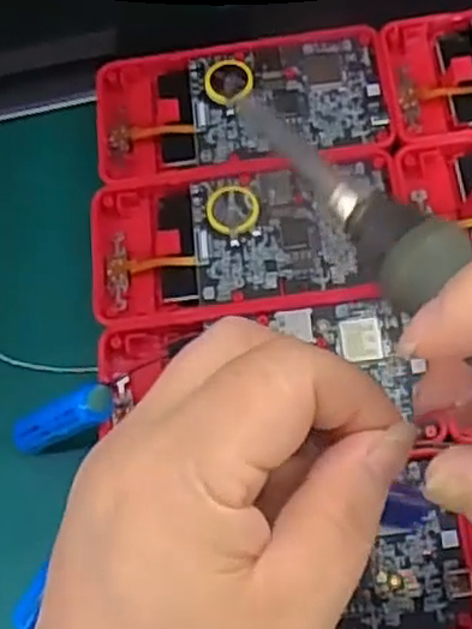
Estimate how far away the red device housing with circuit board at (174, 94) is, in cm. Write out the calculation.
Opposite edges: (95, 126), (388, 86)
Actual size ≈ 12.6 cm
Size in the image = sqrt((388 - 95)^2 + (126 - 86)^2) = 296 px
Focal length ≈ 830 px
Distance from the camera = focal length * actual size / size in the image = 830 * 12.6 / 296 = 35.3 cm
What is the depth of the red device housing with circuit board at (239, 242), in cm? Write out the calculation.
Opposite edges: (92, 271), (349, 244)
Actual size ≈ 10.3 cm
Size in the image = sqrt((349 - 92)^2 + (271 - 244)^2) = 258 px
Distance from the camera = focal length * actual size / size in the image = 830 * 10.3 / 258 = 33.1 cm
